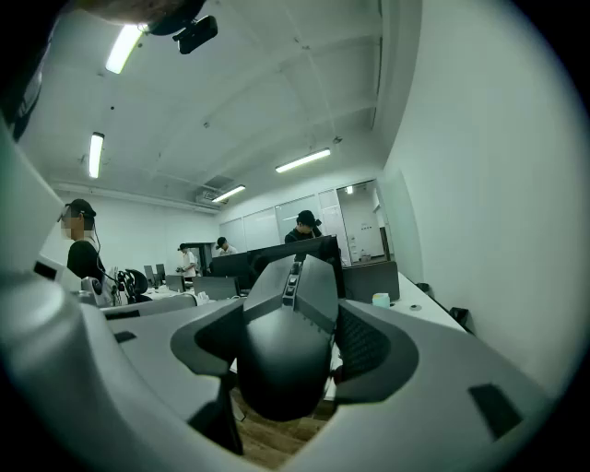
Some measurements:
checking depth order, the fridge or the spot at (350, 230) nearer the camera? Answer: not found
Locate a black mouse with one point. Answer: (283, 355)
